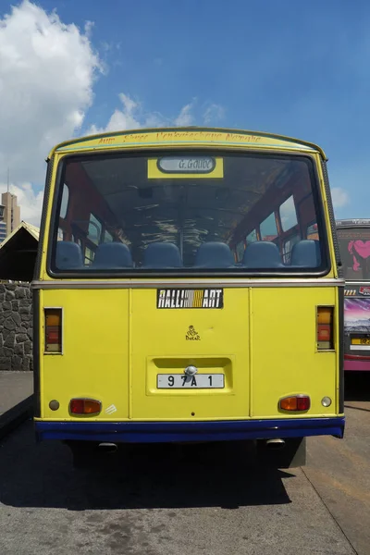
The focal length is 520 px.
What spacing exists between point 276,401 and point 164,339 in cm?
93

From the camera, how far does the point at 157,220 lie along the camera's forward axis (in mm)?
4211

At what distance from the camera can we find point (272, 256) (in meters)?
4.07

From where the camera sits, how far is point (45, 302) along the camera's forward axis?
379 cm

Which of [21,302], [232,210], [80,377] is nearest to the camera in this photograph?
[80,377]

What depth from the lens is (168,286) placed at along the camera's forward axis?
381 cm

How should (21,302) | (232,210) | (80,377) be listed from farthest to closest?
(21,302), (232,210), (80,377)

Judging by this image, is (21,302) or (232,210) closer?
(232,210)

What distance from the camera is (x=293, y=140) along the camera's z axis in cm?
426

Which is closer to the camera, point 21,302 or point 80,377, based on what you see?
point 80,377

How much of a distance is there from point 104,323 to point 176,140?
1587 mm

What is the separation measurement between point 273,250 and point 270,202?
64 centimetres

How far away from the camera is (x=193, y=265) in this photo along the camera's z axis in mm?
3986

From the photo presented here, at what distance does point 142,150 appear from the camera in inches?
164

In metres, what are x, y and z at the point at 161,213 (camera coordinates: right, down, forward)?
(-0.19, -0.52, 4.21)

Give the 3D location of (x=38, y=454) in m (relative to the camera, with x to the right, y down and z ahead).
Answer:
(-1.55, 1.87, 5.50)

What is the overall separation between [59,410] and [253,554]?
1.62m

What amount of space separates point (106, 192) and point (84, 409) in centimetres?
174

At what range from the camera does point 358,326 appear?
8195 mm

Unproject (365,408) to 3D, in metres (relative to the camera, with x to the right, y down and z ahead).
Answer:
(2.69, 1.95, 7.77)

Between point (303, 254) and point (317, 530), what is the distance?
1.98 meters

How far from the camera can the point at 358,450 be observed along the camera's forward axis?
567cm
